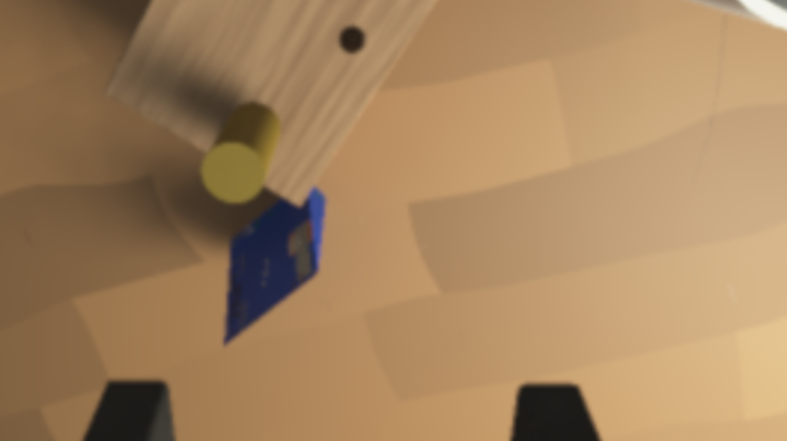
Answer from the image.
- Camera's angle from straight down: 23 degrees
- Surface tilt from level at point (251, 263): 80 degrees
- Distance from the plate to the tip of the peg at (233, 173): 0.04 m
